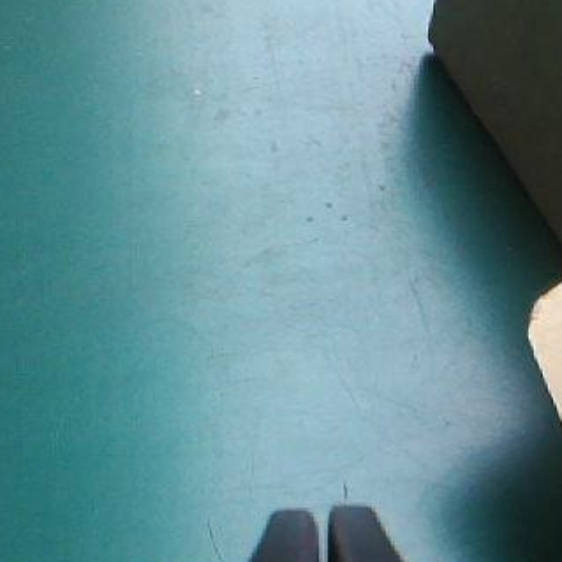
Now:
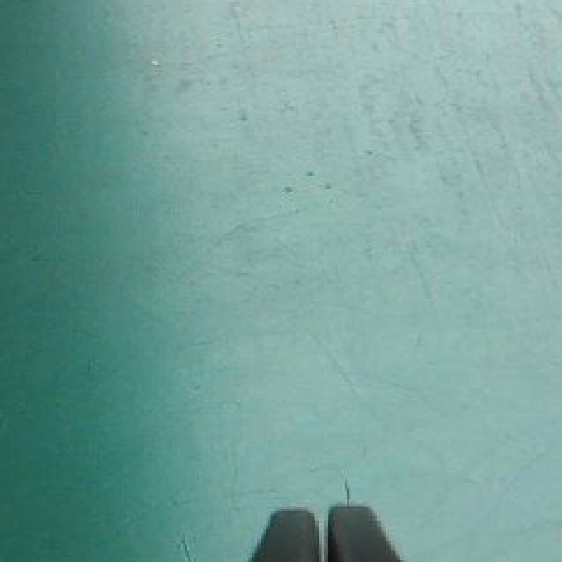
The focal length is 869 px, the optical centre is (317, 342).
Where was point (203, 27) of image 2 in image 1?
[241, 58]
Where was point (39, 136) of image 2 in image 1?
[94, 156]
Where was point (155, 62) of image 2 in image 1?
[198, 90]
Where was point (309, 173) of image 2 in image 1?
[328, 205]
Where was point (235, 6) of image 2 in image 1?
[270, 39]
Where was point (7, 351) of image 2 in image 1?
[66, 352]
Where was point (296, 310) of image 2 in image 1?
[311, 330]
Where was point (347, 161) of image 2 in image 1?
[362, 194]
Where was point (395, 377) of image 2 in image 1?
[391, 394]
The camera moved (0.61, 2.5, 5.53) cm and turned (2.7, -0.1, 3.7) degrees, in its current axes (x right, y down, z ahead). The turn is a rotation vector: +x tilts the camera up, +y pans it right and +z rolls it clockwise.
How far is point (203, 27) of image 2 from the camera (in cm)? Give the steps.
Same point in image 1: (241, 58)
Lens distortion: small
Without the rotation = (241, 58) rotated by (-2.7, 0.1, -3.7) degrees = (227, 108)
Disparity in y = 108 - 27 = 81 px
Pixels from centre = 108 - 342 = -234 px
Depth = (focal length * move down - pixels from centre * move ahead) / disparity = (869 * 2.5 - (-234) * 5.53) / 81 = (2172.5 - (-1294.02)) / 81 = 3466.52 / 81 = 42.8 cm
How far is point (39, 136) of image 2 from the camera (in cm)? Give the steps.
Same point in image 1: (94, 156)
Lens distortion: small
Without the rotation = (94, 156) rotated by (-2.7, 0.1, -3.7) degrees = (87, 213)
Disparity in y = 213 - 136 = 77 px
Pixels from centre = 213 - 342 = -129 px
Depth = (focal length * move down - pixels from centre * move ahead) / disparity = (869 * 2.5 - (-129) * 5.53) / 77 = (2172.5 - (-713.37)) / 77 = 2885.87 / 77 = 37.5 cm
